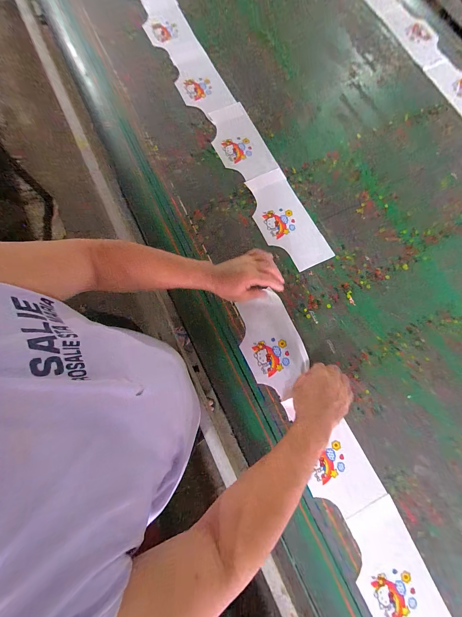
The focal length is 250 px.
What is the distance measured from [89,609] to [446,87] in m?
1.307

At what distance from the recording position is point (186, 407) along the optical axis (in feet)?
1.421

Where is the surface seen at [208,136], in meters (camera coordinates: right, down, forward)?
(-0.062, -0.470, 0.689)

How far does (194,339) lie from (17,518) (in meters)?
0.422

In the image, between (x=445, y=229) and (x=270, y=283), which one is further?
(x=445, y=229)

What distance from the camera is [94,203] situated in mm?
1589

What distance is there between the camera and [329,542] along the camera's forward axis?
497mm

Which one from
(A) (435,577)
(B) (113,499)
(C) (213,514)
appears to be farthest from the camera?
(A) (435,577)

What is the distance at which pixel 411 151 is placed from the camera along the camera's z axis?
700 millimetres

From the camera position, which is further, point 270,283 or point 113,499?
point 270,283

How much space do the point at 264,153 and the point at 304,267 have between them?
0.341m

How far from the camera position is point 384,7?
2.616 ft

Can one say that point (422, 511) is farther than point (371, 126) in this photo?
No

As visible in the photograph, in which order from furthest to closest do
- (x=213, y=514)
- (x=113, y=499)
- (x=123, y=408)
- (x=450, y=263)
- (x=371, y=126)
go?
1. (x=371, y=126)
2. (x=450, y=263)
3. (x=213, y=514)
4. (x=123, y=408)
5. (x=113, y=499)

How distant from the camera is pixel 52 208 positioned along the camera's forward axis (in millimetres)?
1562

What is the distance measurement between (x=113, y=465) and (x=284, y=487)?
0.254m

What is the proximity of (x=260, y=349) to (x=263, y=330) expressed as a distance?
0.140 ft

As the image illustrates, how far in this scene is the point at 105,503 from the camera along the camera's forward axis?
237mm

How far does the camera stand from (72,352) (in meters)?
0.290

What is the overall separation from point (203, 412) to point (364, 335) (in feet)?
1.353

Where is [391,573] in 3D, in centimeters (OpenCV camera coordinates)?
(30.9, 51.0, 48.5)

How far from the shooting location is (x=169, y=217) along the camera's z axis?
0.644 m

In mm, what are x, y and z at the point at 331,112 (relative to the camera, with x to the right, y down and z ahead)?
(282, -549, 707)
